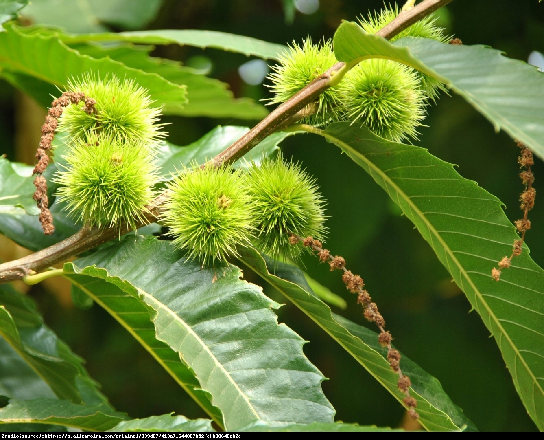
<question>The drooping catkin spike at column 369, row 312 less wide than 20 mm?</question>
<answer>yep</answer>
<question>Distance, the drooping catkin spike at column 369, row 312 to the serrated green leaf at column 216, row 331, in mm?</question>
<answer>approximately 70 mm</answer>
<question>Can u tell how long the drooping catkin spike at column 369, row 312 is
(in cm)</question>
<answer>approximately 9.7 cm</answer>
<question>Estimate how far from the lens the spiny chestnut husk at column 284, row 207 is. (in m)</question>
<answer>approximately 0.412 m</answer>
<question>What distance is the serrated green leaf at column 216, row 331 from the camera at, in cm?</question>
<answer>approximately 38.1 cm</answer>
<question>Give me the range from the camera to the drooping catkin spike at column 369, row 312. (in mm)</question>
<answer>approximately 381 mm</answer>
